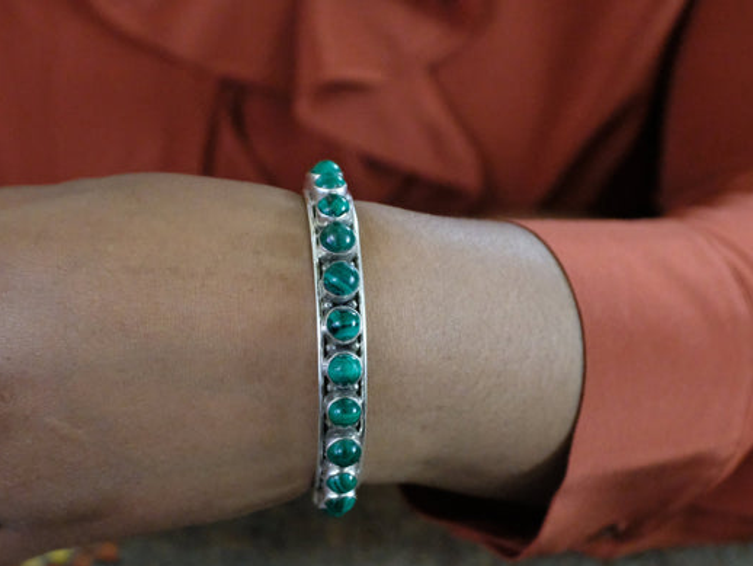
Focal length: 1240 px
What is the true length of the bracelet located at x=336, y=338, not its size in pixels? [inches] 2.5 in
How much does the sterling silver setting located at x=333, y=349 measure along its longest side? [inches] 2.5 in
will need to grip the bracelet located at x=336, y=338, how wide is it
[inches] 0.3 in
